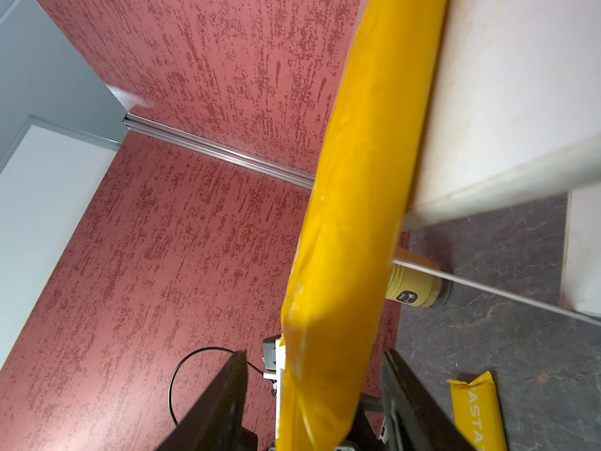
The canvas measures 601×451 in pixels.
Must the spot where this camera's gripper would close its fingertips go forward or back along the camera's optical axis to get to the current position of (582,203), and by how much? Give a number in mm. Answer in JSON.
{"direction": "forward", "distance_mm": 85}

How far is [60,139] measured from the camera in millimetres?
789

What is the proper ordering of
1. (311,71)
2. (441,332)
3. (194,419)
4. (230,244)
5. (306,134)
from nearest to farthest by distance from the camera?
1. (194,419)
2. (311,71)
3. (441,332)
4. (306,134)
5. (230,244)

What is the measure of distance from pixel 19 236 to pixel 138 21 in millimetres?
648

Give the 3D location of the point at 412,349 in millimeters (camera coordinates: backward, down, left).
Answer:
(-613, 281, -272)

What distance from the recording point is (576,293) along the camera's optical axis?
0.172 meters

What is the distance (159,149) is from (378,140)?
890 mm

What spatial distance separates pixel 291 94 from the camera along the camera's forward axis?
0.519m

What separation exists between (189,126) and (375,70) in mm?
793

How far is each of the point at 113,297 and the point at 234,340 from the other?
33.8cm

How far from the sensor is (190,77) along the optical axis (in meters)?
0.557

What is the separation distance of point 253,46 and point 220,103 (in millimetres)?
202

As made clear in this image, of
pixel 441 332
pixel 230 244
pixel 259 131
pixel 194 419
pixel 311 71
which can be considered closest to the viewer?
pixel 194 419

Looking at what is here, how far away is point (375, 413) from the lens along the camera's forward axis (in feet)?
2.000

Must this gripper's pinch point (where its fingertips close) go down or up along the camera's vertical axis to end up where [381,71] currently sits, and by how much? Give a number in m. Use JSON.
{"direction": "up", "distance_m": 0.092}

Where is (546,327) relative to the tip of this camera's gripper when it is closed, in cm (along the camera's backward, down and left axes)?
(-23.6, 8.0, -32.9)

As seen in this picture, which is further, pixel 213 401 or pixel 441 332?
pixel 441 332

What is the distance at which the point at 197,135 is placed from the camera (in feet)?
2.588

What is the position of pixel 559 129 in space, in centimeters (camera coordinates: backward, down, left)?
(-3.7, -1.4, -3.9)

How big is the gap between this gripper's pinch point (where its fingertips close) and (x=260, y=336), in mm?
676

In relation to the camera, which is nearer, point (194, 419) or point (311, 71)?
point (194, 419)

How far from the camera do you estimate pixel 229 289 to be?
2.417 ft

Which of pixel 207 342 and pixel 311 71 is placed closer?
pixel 311 71

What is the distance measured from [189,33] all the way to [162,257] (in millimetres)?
529

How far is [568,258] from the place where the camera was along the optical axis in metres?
0.181

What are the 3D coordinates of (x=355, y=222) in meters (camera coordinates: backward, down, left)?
(-0.077, -0.001, -0.017)

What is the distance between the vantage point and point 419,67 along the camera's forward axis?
75mm
